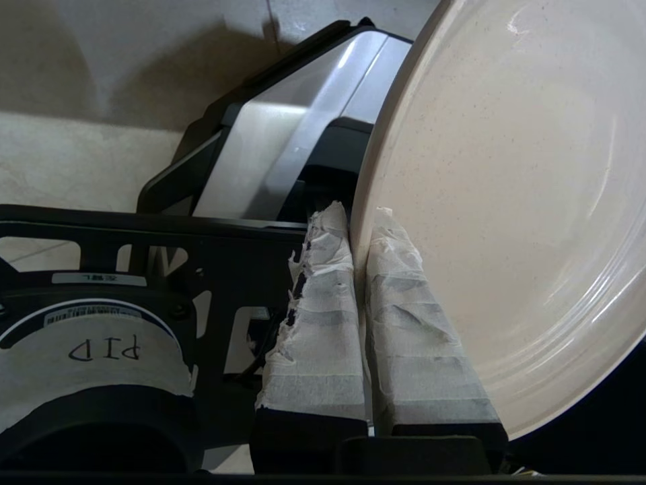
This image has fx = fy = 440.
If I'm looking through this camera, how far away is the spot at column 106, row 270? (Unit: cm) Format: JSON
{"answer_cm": 20.5}

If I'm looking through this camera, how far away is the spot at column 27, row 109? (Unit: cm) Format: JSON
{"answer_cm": 54.9}

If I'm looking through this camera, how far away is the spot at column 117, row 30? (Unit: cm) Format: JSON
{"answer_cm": 55.1}

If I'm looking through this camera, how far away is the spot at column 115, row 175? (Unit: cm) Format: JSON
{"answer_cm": 63.0}

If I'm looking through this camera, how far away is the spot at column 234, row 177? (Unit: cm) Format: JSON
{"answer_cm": 44.8}

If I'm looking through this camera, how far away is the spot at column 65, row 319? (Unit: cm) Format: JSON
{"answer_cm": 18.4}

